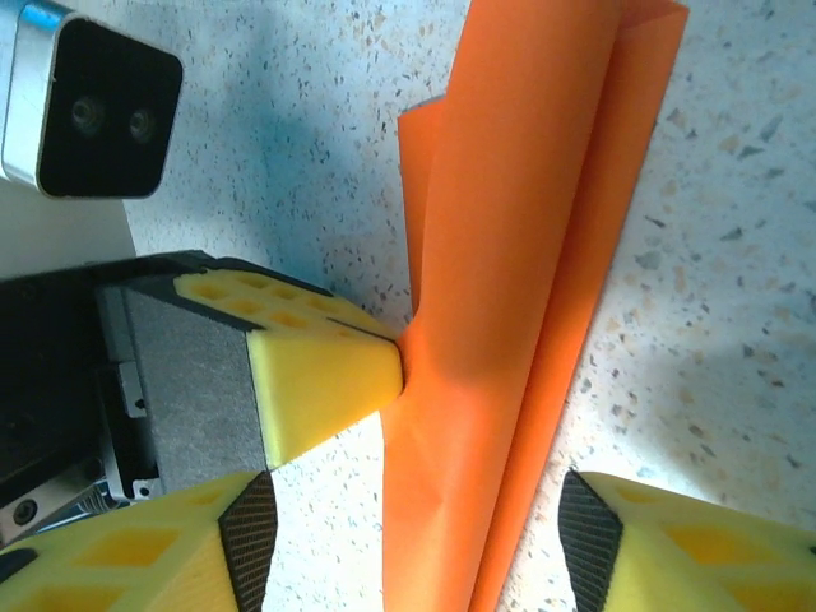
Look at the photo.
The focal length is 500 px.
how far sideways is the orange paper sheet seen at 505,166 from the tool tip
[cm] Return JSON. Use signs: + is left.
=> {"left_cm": -1.6}
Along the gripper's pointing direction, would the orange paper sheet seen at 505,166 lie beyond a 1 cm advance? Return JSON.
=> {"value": true}
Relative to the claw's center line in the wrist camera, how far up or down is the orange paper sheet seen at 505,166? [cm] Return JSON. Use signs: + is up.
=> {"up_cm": 5.5}
